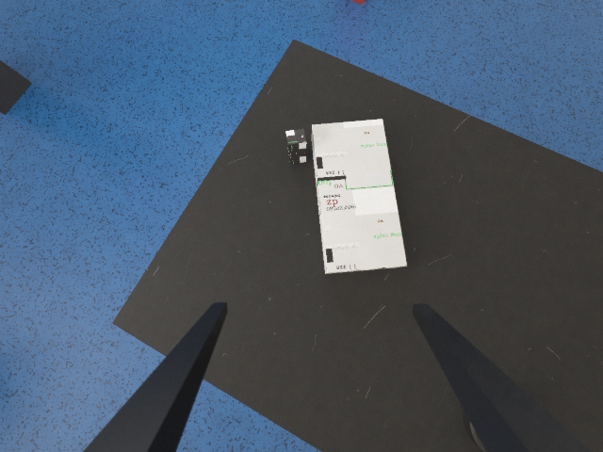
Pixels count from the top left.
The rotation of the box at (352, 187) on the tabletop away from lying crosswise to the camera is 85 deg.
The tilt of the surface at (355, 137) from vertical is 90 deg.
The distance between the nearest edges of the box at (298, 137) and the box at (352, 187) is 1.3 centimetres.
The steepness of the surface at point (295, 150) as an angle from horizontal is 90 deg.
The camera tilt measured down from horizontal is 78 deg.
